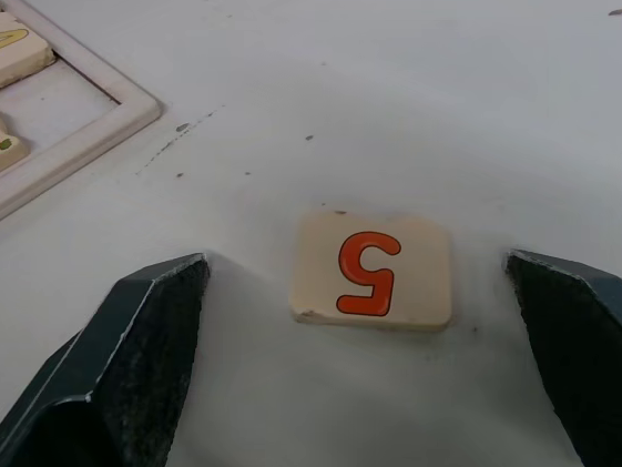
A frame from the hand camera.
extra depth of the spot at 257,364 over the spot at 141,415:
2.4 centimetres
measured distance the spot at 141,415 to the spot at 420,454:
5.0 centimetres
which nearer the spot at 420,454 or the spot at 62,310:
The spot at 420,454
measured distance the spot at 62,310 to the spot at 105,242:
1.9 centimetres
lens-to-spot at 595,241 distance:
10.2 centimetres
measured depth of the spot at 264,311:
9.6 centimetres
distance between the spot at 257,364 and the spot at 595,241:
8.4 centimetres
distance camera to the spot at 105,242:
10.9 centimetres
